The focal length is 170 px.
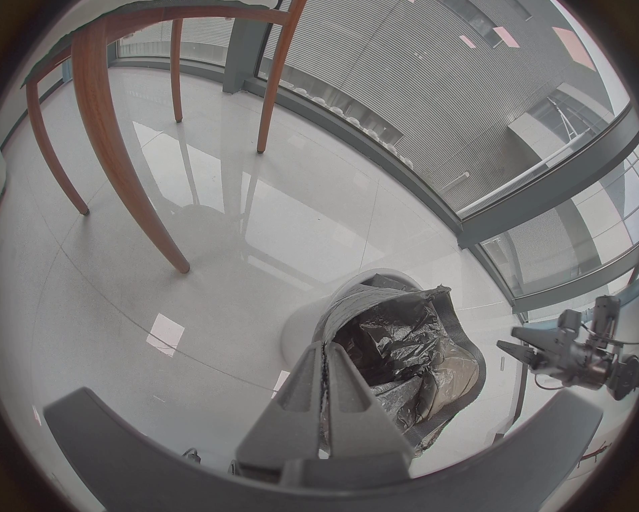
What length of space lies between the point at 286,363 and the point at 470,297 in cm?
100.4

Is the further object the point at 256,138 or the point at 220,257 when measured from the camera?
the point at 256,138

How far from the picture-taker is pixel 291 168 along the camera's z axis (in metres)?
0.48

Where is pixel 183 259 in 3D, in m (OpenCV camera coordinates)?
(-0.250, 0.005, 0.270)

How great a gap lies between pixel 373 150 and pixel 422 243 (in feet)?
1.48

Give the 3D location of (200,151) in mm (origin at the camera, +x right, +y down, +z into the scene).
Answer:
(-322, -281, 370)

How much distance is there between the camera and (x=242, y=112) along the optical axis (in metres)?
0.47

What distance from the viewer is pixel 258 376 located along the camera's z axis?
30.2cm

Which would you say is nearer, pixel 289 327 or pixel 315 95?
pixel 289 327

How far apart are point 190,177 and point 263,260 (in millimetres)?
280

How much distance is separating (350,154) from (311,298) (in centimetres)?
57.5

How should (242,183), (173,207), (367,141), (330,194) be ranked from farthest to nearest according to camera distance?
(367,141)
(330,194)
(242,183)
(173,207)

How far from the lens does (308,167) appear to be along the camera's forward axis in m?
0.51

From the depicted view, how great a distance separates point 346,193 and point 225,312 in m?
0.47

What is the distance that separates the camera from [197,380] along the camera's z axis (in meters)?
0.25

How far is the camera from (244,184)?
0.40 meters

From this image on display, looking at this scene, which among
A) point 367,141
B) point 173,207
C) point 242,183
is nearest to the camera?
point 173,207

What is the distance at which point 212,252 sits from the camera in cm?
33.3

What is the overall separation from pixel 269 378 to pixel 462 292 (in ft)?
3.08

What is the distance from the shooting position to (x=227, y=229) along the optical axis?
1.173ft

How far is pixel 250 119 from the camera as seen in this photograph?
47.4 centimetres

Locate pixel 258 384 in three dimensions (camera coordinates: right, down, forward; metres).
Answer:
(-0.124, 0.263, 0.296)

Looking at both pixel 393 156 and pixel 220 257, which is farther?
pixel 393 156
